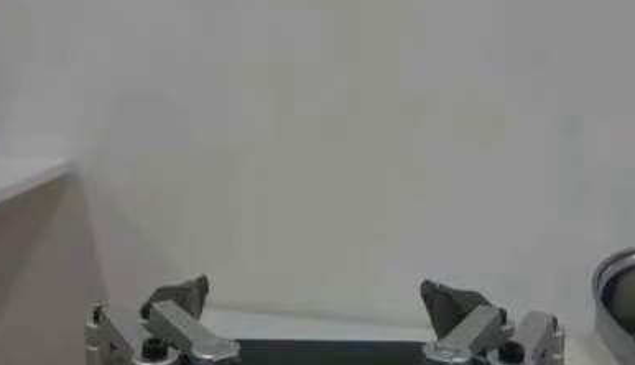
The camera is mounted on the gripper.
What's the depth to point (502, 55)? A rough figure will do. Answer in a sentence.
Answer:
It's roughly 64 centimetres from the lens.
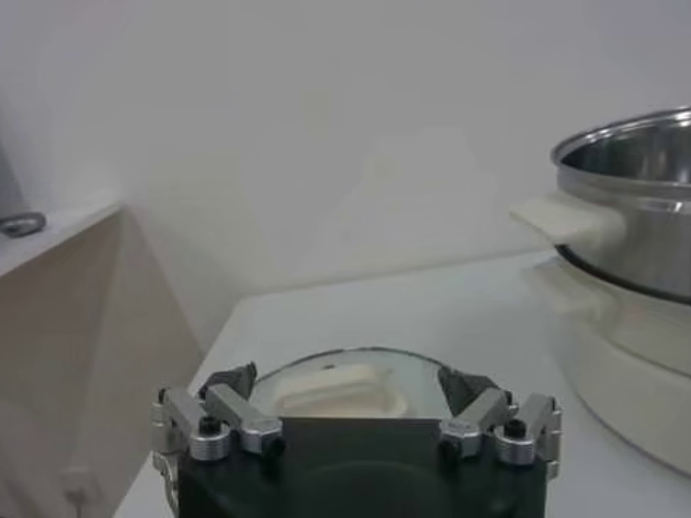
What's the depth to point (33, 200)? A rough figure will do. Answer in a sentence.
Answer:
It's roughly 76 centimetres from the lens.
